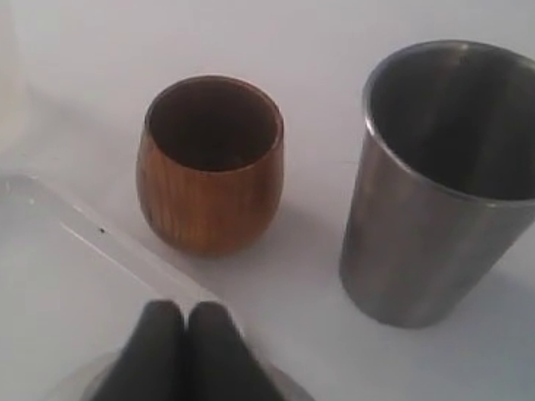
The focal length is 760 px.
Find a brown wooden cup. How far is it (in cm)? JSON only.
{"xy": [211, 154], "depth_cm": 38.9}
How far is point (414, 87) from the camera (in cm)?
33.3
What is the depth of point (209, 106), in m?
0.37
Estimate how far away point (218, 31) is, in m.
0.51
